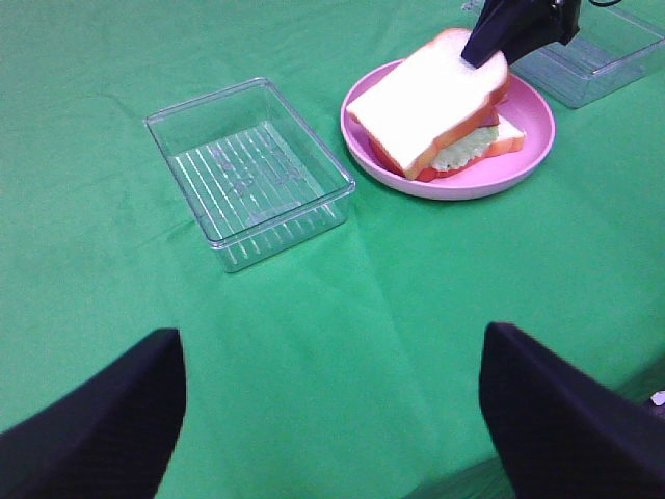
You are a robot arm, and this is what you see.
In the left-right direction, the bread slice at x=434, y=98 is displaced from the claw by 10.1 centimetres right.
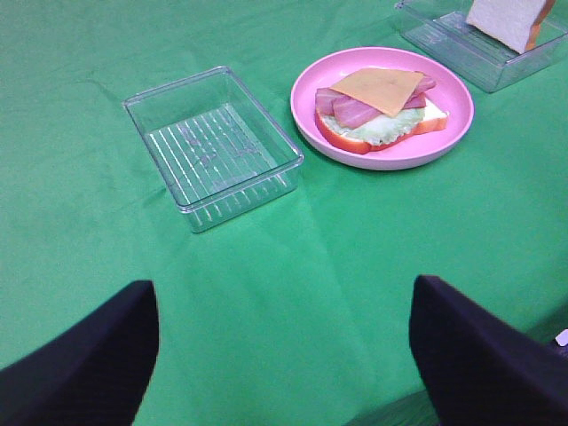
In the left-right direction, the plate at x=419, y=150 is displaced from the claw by 16.0 centimetres right.
